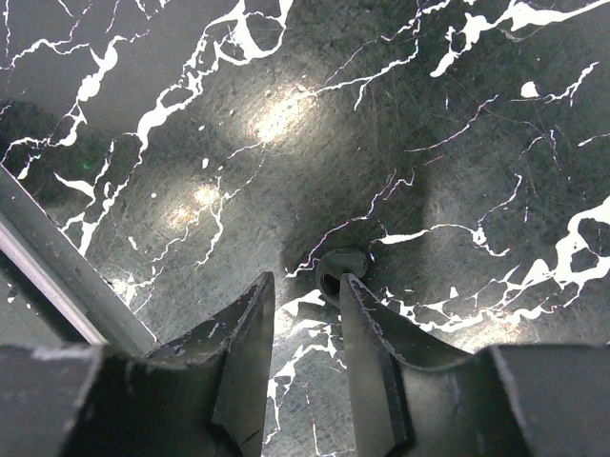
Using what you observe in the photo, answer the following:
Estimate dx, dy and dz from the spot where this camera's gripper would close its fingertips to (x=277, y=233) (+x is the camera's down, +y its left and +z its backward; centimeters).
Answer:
(-1.9, 1.2, -1.6)

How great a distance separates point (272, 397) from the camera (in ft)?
0.59

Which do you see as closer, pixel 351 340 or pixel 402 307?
pixel 351 340

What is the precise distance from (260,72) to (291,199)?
0.05 metres

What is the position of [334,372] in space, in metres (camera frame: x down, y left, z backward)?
(0.065, -0.012, -0.172)

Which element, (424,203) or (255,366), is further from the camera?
(424,203)

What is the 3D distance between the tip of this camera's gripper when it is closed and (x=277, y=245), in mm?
25

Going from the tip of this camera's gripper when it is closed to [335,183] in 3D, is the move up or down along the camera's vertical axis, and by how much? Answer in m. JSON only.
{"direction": "up", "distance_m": 0.040}

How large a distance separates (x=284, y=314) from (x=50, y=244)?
12.7cm

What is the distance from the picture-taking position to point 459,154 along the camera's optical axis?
146mm

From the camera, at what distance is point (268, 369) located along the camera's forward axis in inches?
5.00

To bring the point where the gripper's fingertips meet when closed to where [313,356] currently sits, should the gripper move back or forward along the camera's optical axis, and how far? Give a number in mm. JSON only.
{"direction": "forward", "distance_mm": 24}

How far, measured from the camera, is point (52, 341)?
0.20m

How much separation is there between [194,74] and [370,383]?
14.4 cm

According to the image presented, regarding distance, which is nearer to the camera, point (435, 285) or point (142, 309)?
point (435, 285)

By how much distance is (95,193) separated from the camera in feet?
0.58

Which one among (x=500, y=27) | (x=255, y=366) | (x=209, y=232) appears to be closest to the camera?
(x=255, y=366)

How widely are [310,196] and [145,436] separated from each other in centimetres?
12.4

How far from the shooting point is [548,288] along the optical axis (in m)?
0.15

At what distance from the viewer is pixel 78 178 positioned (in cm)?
17.9

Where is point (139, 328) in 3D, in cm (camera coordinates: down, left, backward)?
(4.9, 8.6, -18.8)

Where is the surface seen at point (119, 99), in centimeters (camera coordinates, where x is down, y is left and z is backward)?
(-6.0, 8.6, -16.8)

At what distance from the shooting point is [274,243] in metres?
0.17

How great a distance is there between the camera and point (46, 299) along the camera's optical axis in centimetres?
19.9

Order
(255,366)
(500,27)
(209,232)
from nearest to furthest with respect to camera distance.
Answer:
1. (255,366)
2. (500,27)
3. (209,232)

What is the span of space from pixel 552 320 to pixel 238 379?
0.445 feet

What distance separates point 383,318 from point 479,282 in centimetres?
7.8
